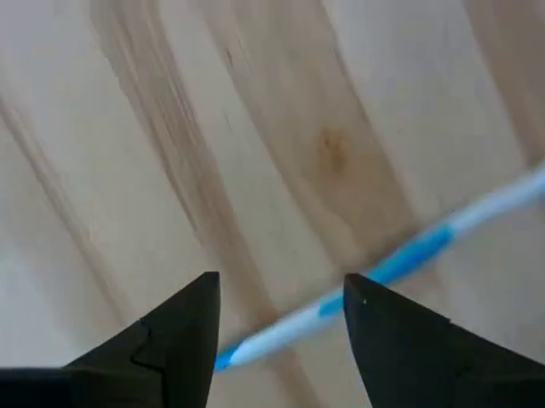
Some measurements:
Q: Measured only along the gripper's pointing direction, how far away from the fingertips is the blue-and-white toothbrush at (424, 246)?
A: 5.3 centimeters
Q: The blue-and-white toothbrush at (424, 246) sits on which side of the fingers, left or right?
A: Right
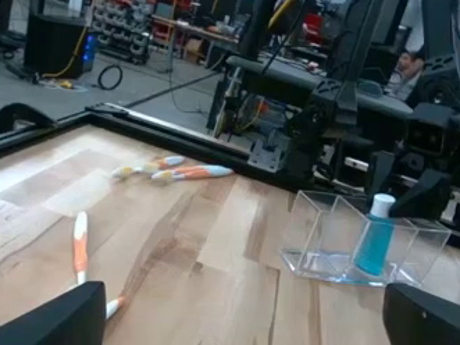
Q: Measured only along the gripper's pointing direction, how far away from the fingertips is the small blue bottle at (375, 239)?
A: 32.4 centimeters
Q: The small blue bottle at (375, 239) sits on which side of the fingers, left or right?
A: Right
